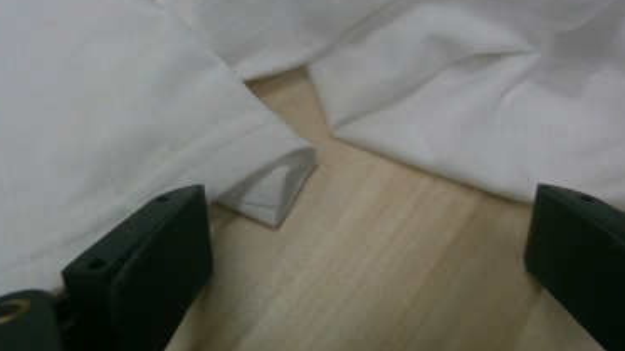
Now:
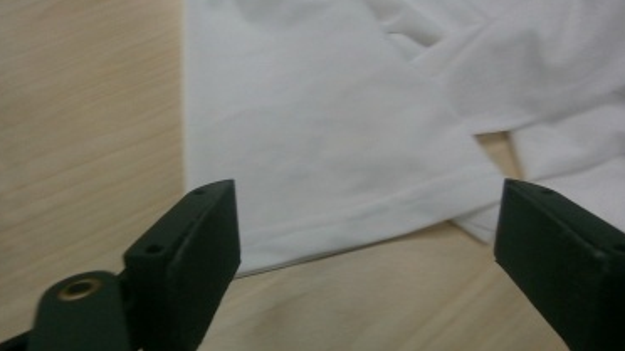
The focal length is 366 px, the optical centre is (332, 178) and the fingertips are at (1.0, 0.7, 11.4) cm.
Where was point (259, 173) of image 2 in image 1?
out of view
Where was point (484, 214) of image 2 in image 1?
[259, 186]
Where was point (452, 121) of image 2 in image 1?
[205, 65]
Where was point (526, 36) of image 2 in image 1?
out of view
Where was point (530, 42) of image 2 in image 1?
out of view
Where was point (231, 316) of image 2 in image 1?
out of view
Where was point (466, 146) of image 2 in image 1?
[226, 96]
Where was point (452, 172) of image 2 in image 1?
[206, 135]
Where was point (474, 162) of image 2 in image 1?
[238, 115]
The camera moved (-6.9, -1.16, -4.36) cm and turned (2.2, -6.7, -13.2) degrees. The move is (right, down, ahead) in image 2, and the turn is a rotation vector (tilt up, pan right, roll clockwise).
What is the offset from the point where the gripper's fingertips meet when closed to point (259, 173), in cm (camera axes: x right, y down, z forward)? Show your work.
Same point in image 1: out of view, so can't triangulate
Depth by eye ≈ 16.2 cm
Right of the camera = (x - centre x) * depth / focal length = (259 - 332) * 16.2 / 366 = -3.2 cm
Down from the camera = (y - centre y) * depth / focal length = (173 - 178) * 16.2 / 366 = -0.2 cm
Offset = (right, down, depth) - fingertips = (-3.2, -0.2, 16.2) - (1.0, 0.7, 11.4) = (-4.2, -0.9, 4.8) cm
Would the fingertips close on that exact spot? no
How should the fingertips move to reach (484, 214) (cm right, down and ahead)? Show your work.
Same point in image 1: (259, 186)
Lens distortion: small
Corrected for the turn = (259, 186) rotated by (-2.2, 6.7, 13.2) degrees = (301, 188)
Shift in x = 301 - 484 = -183 px
Pixels from centre = 301 - 332 = -31 px
Depth = (focal length * move right - pixels from centre * move ahead) / shift = (366 * (-6.9) - (-31) * (-4.36)) / (-183) = (-2525.4 - 135.16) / (-183) = -2660.56 / (-183) = 14.5 cm
Right of the camera = (x - centre x) * depth / focal length = (484 - 332) * 14.5 / 366 = 6.0 cm
Down from the camera = (y - centre y) * depth / focal length = (214 - 178) * 14.5 / 366 = 1.4 cm
Offset = (right, down, depth) - fingertips = (6.0, 1.4, 14.5) - (1.0, 0.7, 11.4) = (5.0, 0.7, 3.1) cm
Would the fingertips close on that exact spot? no
